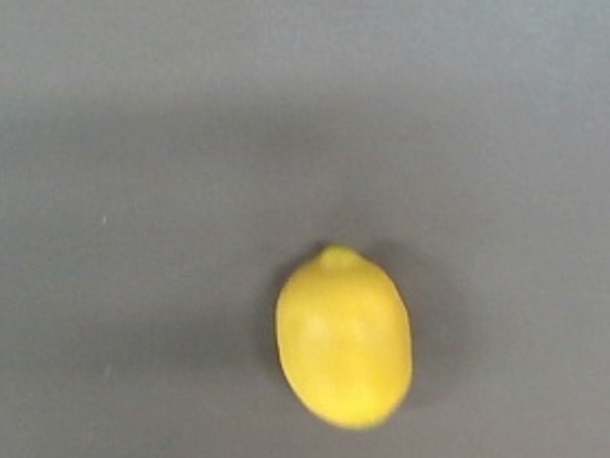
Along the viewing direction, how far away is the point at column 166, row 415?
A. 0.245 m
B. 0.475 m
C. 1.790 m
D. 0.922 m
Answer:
B
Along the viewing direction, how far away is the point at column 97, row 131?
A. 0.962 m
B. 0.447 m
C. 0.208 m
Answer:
B
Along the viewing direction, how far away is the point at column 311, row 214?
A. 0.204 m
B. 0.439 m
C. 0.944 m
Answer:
B
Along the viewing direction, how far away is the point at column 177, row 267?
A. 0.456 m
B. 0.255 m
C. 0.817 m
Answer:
A
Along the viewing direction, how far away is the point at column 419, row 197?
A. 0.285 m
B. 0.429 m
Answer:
B
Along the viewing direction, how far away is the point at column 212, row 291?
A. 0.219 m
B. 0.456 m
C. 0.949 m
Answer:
B
